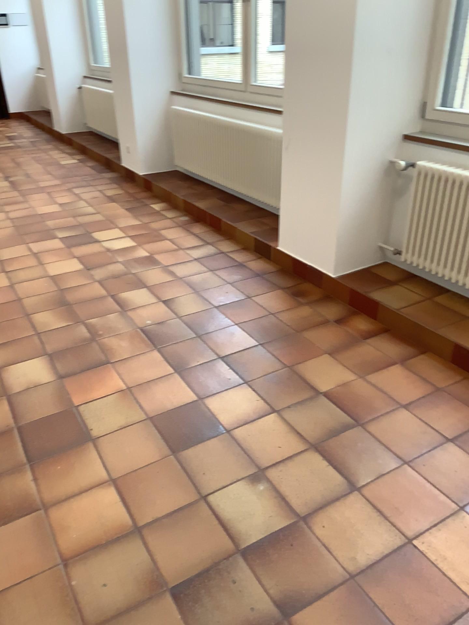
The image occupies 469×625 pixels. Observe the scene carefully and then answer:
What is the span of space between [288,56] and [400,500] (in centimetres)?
232

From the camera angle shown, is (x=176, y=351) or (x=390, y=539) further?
(x=176, y=351)

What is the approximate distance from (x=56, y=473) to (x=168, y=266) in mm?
2015

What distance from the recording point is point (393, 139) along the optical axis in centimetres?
310

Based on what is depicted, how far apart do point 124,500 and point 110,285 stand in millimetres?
1861

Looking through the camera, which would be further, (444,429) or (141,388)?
(141,388)

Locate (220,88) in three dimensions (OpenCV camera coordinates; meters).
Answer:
(-0.13, -2.06, 4.89)

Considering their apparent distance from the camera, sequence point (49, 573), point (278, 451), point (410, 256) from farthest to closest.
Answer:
point (410, 256) > point (278, 451) > point (49, 573)

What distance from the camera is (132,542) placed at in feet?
5.54

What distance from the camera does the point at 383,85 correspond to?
2877 millimetres

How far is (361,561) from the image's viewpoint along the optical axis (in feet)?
5.32

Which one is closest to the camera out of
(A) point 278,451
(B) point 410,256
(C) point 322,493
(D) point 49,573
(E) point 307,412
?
(D) point 49,573

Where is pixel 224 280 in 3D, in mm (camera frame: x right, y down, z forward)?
(-59, -168, 3496)

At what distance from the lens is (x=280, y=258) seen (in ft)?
12.4

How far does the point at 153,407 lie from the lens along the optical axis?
2.32 metres

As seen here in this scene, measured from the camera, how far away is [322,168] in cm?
311

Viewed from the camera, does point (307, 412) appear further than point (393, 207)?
No

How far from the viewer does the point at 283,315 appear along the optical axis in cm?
306

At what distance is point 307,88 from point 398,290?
129 centimetres

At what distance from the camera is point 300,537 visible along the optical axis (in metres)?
1.70

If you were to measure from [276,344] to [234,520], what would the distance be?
1.16 meters

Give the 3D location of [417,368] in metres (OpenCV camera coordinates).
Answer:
(0.91, 0.31, 2.55)

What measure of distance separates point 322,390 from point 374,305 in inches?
34.1
